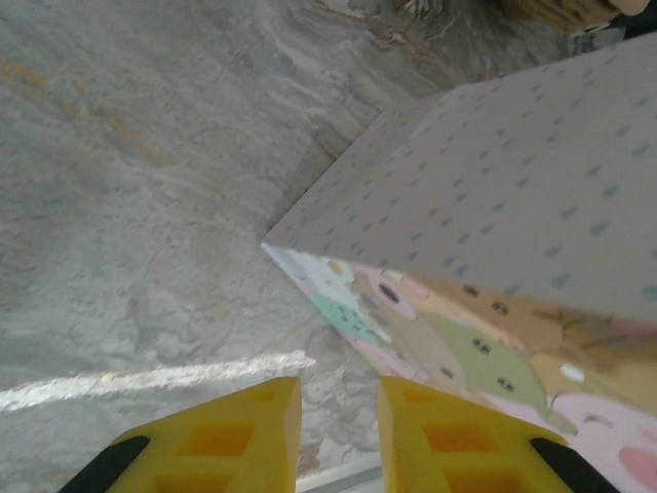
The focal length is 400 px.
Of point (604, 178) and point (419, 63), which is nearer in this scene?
point (604, 178)

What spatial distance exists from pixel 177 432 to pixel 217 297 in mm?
131

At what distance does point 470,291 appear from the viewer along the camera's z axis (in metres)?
0.094

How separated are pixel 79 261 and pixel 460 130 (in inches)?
6.23

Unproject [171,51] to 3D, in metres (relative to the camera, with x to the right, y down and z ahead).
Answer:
(-0.070, -0.084, 0.172)

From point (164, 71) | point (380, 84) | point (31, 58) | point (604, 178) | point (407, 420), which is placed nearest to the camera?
point (407, 420)

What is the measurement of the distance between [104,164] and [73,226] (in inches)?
1.08

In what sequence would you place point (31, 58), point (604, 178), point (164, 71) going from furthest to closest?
point (164, 71), point (31, 58), point (604, 178)

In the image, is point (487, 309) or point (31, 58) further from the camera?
point (31, 58)

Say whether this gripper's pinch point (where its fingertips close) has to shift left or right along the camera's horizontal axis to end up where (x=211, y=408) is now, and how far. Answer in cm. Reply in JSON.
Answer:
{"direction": "left", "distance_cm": 2.3}

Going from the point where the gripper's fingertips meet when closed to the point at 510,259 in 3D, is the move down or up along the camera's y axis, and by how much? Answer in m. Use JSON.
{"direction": "up", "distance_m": 0.032}

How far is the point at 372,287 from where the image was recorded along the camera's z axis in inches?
5.32

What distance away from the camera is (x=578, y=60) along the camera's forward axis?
13.9 cm

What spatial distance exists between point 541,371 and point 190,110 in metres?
0.167

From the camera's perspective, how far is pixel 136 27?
164 mm

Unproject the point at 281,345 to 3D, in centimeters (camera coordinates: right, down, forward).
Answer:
(-2.7, 5.2, 21.4)

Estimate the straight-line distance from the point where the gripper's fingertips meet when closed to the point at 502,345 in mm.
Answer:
44

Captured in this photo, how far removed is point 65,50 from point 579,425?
0.211 metres

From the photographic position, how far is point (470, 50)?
0.897ft

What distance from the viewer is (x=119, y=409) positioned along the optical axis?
0.173 m

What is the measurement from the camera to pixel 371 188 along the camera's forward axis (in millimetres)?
164

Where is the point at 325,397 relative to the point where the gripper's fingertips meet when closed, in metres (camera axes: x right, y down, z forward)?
(-0.006, 0.052, 0.139)

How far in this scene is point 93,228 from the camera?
0.531 feet

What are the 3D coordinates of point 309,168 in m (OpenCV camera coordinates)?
(-0.013, -0.041, 0.214)

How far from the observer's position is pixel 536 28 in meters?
0.313

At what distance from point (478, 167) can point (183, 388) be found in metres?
0.159

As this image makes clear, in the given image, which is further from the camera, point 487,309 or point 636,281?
point 487,309
